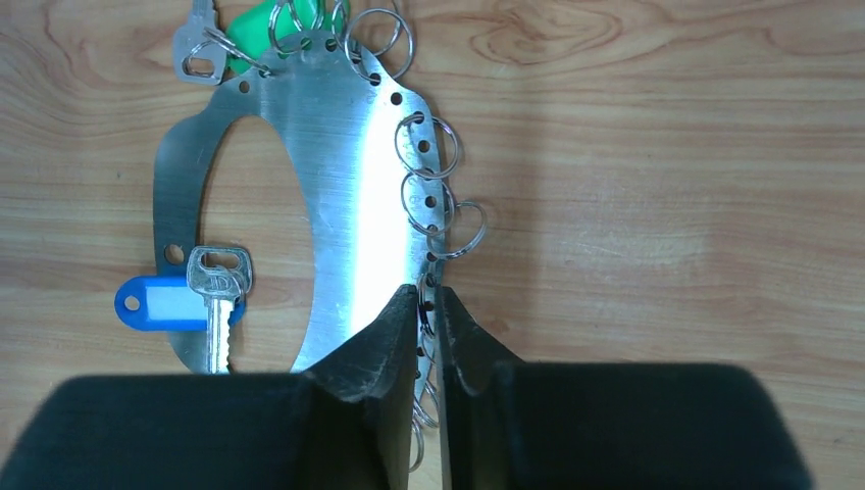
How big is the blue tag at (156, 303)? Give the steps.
Real size ≈ 3.4 cm
Opposite edges: (114, 303), (203, 303)
Apparent size = 203 − 114 = 89 px
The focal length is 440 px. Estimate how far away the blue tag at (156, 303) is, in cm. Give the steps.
Depth = focal length × real size ÷ apparent size = 440 × 3.4 ÷ 89 = 16.8 cm
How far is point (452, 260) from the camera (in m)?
0.159
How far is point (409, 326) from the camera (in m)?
0.107
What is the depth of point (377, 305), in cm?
16.6
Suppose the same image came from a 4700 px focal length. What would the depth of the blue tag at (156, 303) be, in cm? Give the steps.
Depth = focal length × real size ÷ apparent size = 4700 × 3.4 ÷ 89 = 179.6 cm
